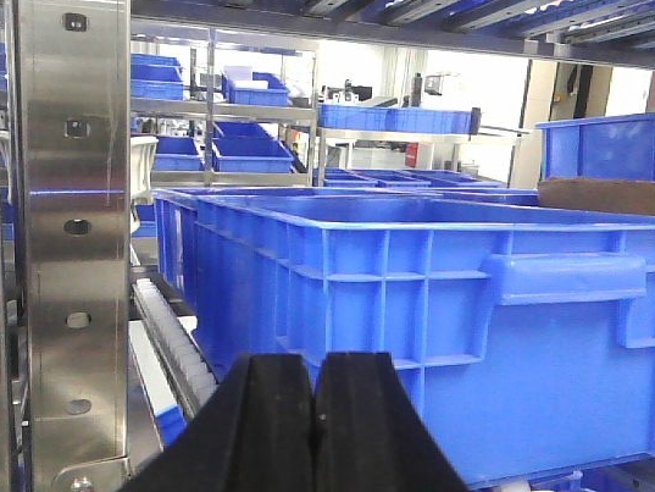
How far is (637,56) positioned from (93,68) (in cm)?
150.5

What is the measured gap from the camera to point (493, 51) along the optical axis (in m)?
1.257

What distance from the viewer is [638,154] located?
3.950ft

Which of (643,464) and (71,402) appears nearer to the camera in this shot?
(71,402)

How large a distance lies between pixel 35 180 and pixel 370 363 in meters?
0.235

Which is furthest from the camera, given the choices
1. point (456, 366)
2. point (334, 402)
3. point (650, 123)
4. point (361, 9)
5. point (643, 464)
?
point (650, 123)

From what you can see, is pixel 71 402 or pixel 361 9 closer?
pixel 71 402

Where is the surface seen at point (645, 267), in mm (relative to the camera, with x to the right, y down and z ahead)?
(191, 13, 376)

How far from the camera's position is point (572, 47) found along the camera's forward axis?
1353mm

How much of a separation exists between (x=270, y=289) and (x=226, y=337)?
14.6cm

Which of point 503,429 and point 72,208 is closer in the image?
point 72,208

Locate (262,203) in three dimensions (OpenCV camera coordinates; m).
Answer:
(-0.077, -0.051, 0.713)

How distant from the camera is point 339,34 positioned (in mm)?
1089

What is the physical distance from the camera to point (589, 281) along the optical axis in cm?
36.0

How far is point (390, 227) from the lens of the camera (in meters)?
0.323

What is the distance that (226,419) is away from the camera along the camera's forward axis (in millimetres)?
92

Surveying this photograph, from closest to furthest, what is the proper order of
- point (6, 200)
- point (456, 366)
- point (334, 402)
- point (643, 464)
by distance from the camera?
point (334, 402) → point (6, 200) → point (456, 366) → point (643, 464)

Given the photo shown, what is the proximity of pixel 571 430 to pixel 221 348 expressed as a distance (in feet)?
0.976

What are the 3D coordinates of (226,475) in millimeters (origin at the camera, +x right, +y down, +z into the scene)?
(-13, 29, 77)

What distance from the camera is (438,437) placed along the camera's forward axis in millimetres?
359

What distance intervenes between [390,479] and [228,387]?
0.034 metres

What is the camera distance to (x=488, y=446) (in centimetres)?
37.4

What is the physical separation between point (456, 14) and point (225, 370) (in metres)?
0.902
